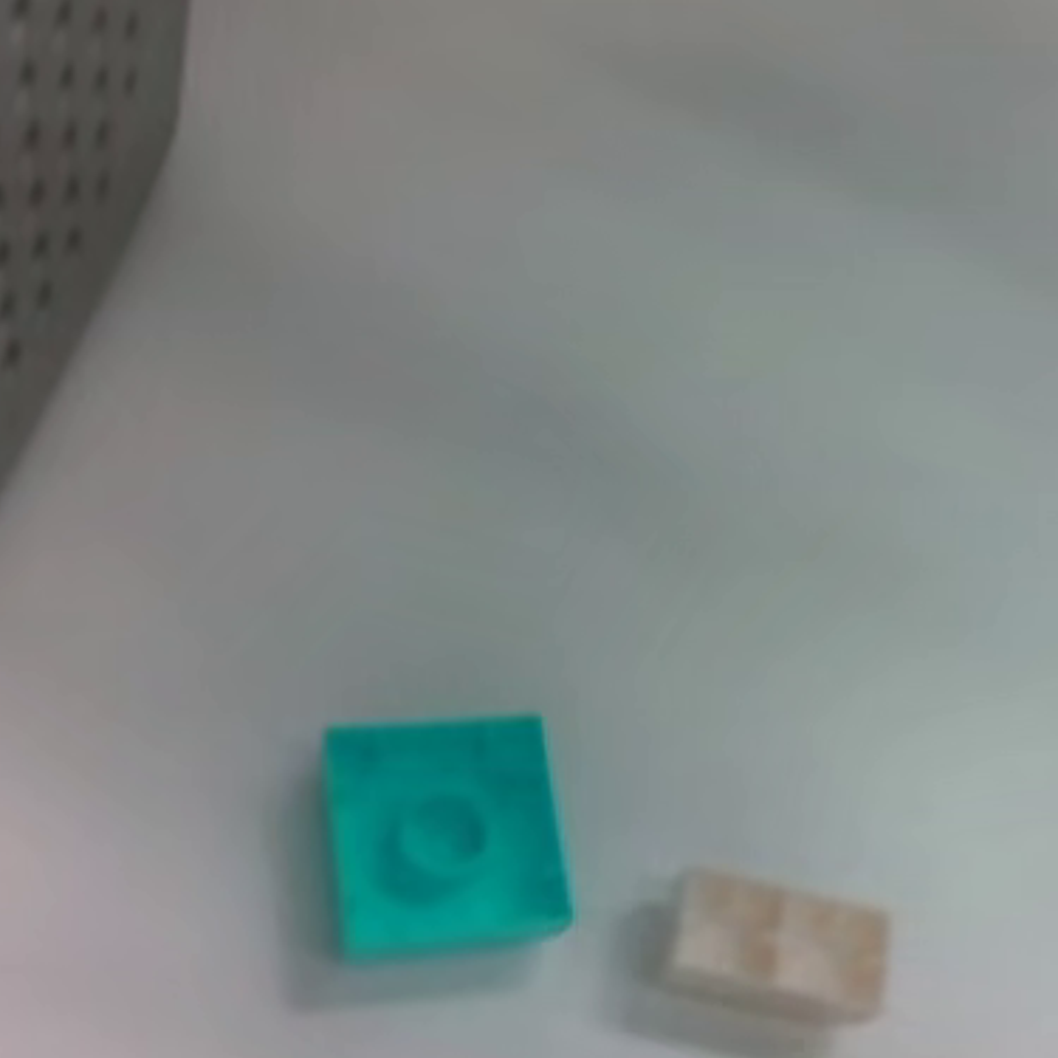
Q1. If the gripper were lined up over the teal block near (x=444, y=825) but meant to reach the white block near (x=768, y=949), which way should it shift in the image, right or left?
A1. right

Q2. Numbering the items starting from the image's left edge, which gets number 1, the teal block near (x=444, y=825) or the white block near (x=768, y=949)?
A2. the teal block

